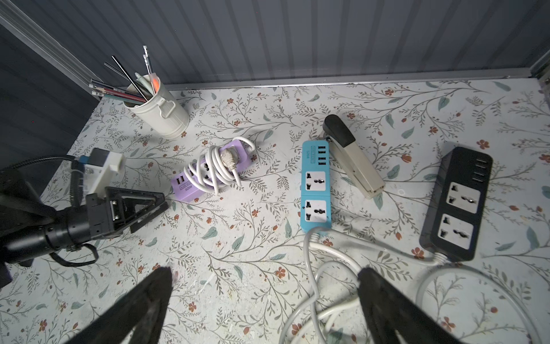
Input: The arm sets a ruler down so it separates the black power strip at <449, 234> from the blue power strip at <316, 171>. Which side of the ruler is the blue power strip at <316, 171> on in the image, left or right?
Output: left
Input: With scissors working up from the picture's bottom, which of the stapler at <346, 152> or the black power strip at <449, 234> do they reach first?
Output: the black power strip
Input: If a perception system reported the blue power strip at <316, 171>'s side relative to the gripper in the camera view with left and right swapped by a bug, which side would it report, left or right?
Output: left
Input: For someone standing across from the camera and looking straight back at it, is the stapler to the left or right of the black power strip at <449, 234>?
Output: right
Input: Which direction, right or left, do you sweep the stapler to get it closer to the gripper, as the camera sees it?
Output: left
